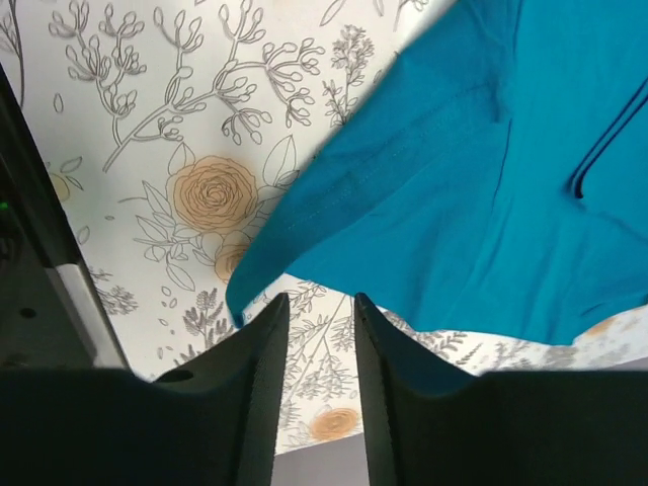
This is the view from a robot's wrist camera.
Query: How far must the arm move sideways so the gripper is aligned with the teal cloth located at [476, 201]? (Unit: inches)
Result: right: 3.4 inches
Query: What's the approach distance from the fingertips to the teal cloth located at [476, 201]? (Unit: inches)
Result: 3.2 inches
